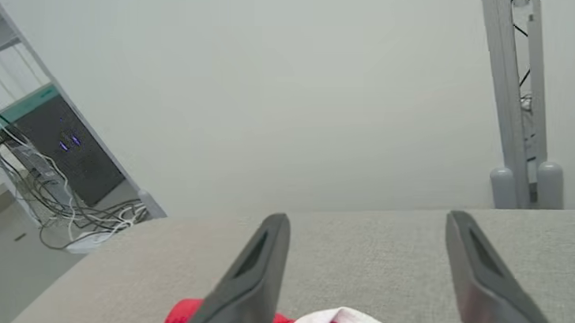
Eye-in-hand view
Relative to the camera, the spot at (330,50) sits at a depth of 65 cm.
Relative to the camera, the spot at (191,174) sits at a depth of 102 cm.
Looking through the camera, the spot at (355,300) is about 35 cm away.
In camera coordinates, the spot at (160,122) has a depth of 97 cm.
Of the spot at (456,166) and the spot at (303,288), the lower depth value goes to the spot at (303,288).
The camera is separated from the spot at (46,24) by 96 cm.
